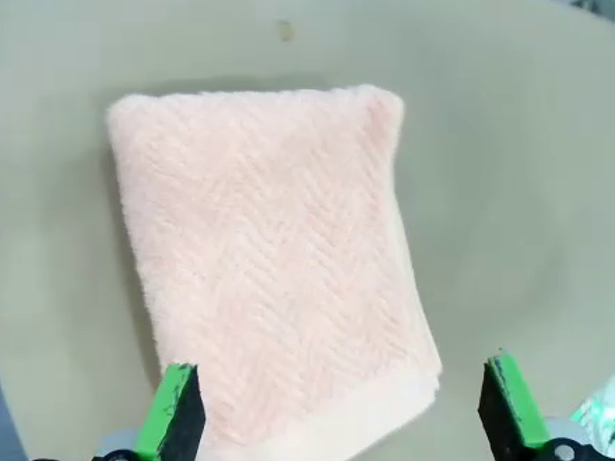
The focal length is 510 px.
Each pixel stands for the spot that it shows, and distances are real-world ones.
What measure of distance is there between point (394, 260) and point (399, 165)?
0.124 metres

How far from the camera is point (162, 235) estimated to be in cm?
26.6

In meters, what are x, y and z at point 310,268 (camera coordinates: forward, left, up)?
(0.313, -0.002, -0.024)

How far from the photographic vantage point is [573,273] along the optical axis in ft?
2.025

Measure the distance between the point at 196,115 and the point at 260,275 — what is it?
0.099 meters

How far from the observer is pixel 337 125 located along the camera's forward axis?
322 mm

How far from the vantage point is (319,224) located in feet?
1.046

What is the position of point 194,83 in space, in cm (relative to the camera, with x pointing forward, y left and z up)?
(34.3, 8.0, 10.4)

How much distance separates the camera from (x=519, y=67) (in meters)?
0.583

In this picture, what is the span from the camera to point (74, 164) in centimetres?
29.4

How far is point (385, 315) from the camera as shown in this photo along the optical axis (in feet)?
1.118

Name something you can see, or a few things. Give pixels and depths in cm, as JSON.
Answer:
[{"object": "towel", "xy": [269, 274], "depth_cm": 29.7}]

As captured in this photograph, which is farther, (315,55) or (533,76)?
(533,76)

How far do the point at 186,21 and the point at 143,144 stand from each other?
0.427ft

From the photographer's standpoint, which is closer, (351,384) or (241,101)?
(241,101)

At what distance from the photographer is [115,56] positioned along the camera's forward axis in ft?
1.021

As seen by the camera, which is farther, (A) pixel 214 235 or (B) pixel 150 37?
(B) pixel 150 37

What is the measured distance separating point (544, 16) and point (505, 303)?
44.2cm
